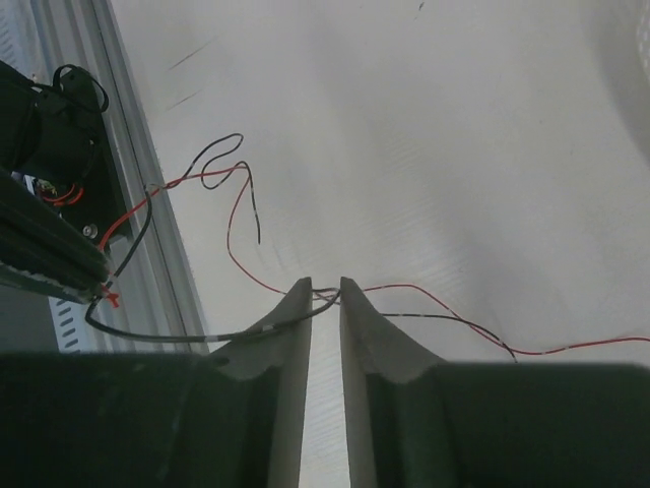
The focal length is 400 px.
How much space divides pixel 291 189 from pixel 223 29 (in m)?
0.176

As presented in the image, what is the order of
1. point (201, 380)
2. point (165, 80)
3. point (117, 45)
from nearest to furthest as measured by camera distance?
point (201, 380), point (165, 80), point (117, 45)

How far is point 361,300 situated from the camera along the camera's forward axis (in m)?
0.125

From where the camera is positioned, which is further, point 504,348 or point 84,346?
point 84,346

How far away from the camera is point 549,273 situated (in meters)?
0.276

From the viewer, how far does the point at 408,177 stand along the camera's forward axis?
1.022 feet

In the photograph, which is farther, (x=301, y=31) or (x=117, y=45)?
(x=117, y=45)

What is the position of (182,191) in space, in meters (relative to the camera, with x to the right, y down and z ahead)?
(-0.137, -0.050, 0.369)

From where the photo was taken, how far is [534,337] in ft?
0.898

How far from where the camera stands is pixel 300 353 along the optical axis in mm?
97

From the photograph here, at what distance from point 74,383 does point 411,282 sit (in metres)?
0.279

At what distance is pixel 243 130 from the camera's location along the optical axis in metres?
0.358

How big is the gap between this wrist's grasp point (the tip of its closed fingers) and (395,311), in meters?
0.163

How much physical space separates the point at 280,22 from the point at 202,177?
0.511 ft

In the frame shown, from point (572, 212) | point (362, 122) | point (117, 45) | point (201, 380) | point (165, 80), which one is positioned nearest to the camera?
point (201, 380)

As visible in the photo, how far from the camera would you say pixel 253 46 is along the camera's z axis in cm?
36.7

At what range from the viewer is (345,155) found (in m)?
0.328

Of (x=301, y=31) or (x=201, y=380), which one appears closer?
(x=201, y=380)

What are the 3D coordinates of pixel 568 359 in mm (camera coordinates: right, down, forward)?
(158, 76, 267)

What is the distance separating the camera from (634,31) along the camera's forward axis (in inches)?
11.03

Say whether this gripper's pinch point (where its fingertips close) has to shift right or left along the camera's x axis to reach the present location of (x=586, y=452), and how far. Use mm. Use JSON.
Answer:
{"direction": "right", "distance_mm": 21}

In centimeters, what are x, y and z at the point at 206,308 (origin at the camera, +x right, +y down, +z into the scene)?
(-10.7, 5.4, 34.6)

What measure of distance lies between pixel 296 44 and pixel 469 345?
0.288 m

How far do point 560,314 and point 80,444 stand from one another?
29.8 centimetres

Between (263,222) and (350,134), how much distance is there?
102mm

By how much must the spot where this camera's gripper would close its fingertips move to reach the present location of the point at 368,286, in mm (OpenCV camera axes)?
(30, 13, 160)

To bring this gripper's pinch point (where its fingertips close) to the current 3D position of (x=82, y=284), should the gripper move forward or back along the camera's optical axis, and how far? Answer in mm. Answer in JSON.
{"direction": "back", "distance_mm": 55}
